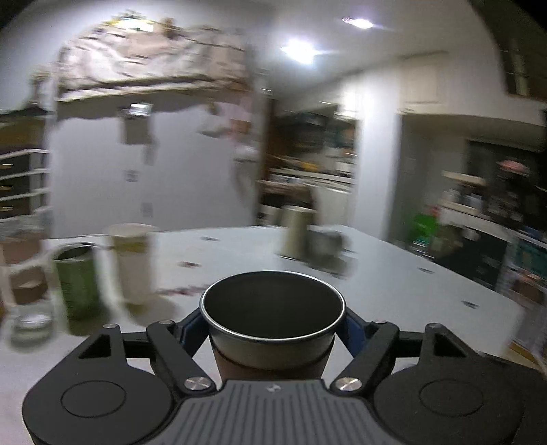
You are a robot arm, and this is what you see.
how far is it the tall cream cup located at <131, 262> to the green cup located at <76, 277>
77 millimeters

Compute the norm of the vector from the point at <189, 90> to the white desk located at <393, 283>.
1185 millimeters

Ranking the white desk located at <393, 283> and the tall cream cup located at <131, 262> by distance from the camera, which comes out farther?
The white desk

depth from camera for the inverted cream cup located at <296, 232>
526 millimeters

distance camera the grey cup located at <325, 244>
503 millimeters

